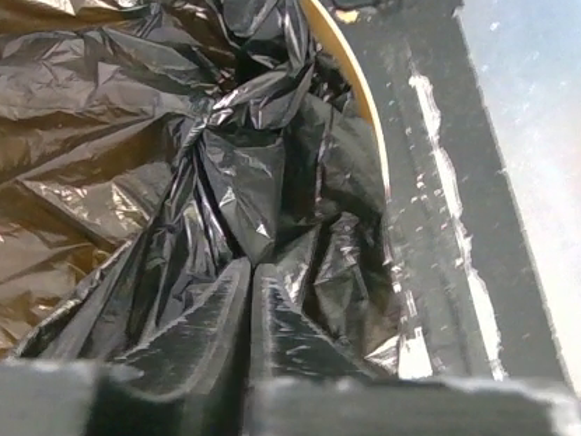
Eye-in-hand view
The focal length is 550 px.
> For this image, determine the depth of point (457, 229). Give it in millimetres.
451mm.
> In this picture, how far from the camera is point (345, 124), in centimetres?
17.3cm.
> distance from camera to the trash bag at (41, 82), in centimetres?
19.8cm.
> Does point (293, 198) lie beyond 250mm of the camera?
Nope.
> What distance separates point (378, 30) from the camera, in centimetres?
46.8cm.
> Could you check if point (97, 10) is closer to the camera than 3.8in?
Nope.
